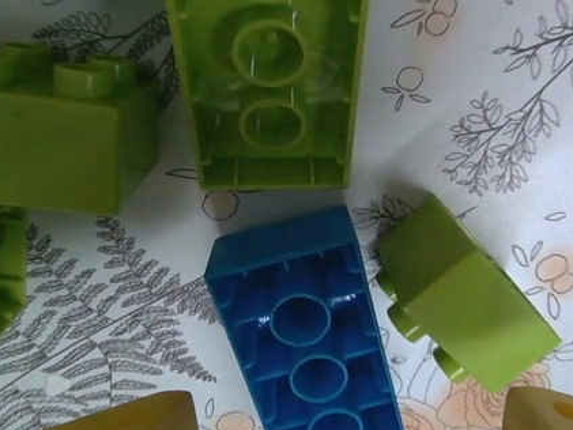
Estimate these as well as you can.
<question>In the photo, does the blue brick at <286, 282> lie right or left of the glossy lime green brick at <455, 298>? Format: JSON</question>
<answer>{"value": "left"}</answer>
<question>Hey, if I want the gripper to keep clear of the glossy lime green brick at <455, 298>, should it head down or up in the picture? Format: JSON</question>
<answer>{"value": "down"}</answer>
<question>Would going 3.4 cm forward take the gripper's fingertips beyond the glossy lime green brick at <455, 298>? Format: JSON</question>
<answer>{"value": true}</answer>
